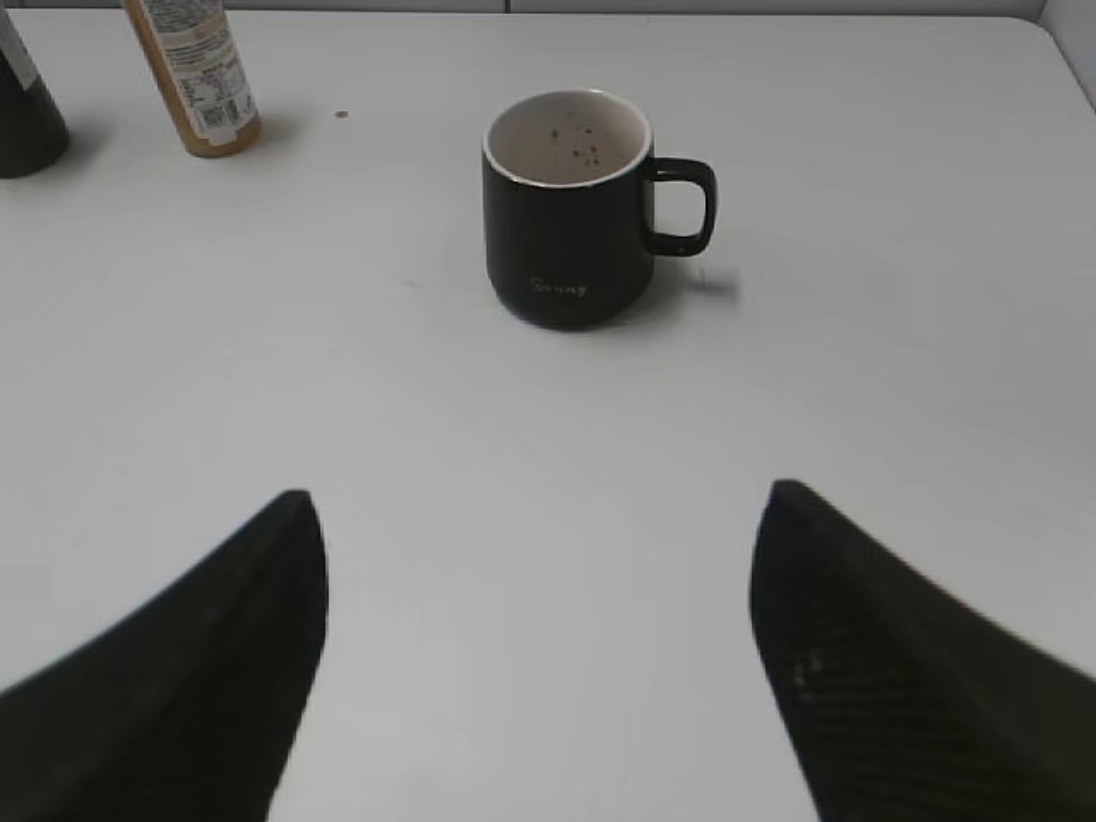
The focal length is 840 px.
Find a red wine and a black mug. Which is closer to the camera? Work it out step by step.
Red wine: pixel (31, 127), depth ~ 51.4 cm
Black mug: pixel (572, 170), depth ~ 45.3 cm
Depths: 45.3 < 51.4
Closer to the camera: black mug
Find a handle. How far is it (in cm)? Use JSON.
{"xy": [660, 170], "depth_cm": 39.4}
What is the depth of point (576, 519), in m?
0.36
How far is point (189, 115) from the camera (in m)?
0.51
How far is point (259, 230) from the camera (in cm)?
48.6
